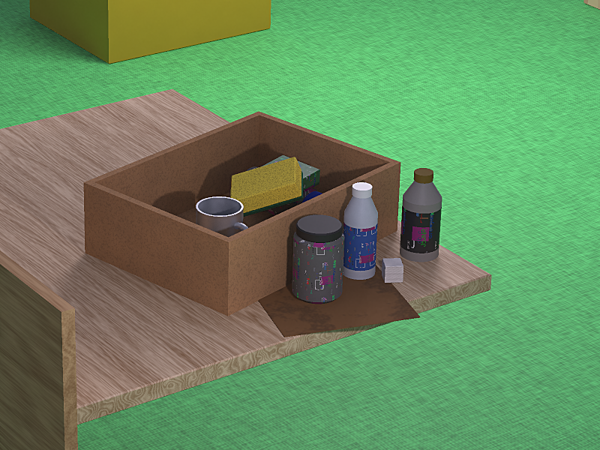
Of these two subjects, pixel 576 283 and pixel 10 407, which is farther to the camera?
pixel 576 283

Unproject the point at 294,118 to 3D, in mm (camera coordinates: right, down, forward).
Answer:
(-15, -276, 5333)

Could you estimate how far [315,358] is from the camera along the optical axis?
4184 millimetres

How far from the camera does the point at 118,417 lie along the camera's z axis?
12.962 feet

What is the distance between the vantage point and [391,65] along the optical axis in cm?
570.3

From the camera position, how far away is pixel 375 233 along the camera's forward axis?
309.1cm

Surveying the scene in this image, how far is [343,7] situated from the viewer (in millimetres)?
6133

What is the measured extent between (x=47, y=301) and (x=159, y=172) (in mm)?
583

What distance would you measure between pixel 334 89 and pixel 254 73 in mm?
241

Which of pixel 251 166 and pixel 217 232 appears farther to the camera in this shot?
pixel 251 166

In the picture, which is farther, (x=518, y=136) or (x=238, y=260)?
(x=518, y=136)

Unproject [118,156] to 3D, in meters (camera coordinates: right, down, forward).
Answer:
(-0.312, -0.118, 3.509)

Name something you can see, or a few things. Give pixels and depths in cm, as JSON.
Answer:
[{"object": "sponge", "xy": [268, 186], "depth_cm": 314.6}, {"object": "block", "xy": [392, 270], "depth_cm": 309.4}]

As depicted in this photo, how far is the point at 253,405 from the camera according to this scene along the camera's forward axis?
13.143 feet

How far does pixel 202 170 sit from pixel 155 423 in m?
0.791

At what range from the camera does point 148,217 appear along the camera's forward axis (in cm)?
304.4

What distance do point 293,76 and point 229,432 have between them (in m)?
1.876

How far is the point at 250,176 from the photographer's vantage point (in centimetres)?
318.4
